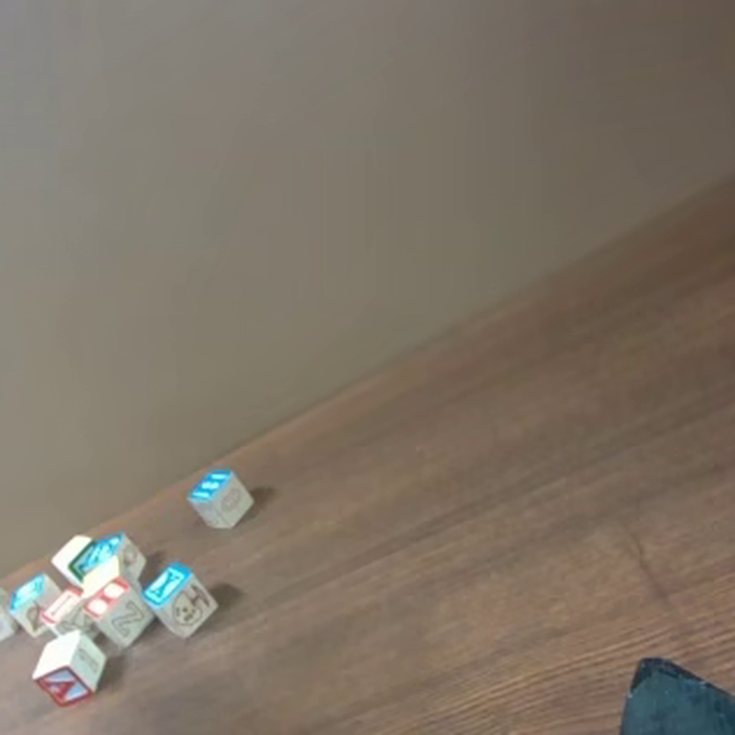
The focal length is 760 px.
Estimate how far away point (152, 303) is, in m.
0.61
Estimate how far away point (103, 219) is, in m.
0.58
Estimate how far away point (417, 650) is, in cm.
35.0
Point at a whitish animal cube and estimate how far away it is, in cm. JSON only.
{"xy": [217, 498], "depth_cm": 54.5}
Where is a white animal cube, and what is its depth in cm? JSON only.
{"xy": [177, 594], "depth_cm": 45.9}
